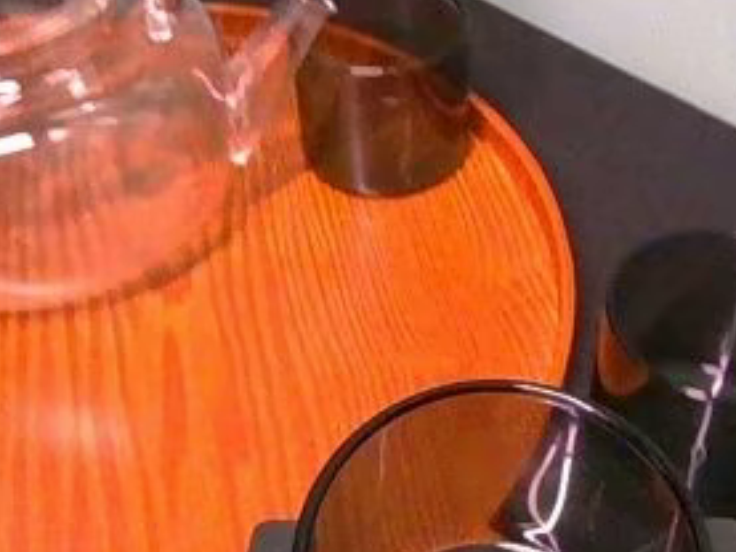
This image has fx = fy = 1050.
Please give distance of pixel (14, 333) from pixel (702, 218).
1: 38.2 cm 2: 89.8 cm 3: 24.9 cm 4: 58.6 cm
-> 3
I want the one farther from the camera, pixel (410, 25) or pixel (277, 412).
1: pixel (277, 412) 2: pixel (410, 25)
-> 2
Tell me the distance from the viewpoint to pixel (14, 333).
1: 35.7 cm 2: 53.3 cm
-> 1
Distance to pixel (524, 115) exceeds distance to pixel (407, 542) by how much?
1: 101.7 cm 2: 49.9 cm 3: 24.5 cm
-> 3
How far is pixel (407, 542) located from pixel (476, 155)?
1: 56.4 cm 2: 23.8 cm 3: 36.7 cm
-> 2
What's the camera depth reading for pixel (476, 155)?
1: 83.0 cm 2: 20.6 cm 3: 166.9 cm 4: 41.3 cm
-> 4
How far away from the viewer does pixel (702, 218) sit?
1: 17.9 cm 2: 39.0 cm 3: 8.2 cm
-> 2
